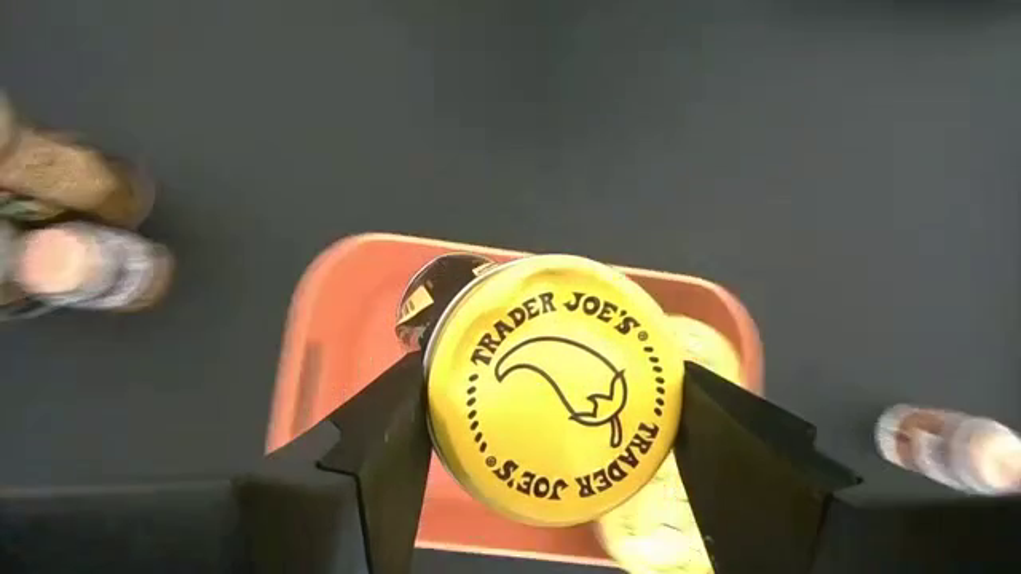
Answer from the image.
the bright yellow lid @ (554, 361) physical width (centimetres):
5
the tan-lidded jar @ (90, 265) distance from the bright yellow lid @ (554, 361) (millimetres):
248
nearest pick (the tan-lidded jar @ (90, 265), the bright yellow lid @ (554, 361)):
bright yellow lid
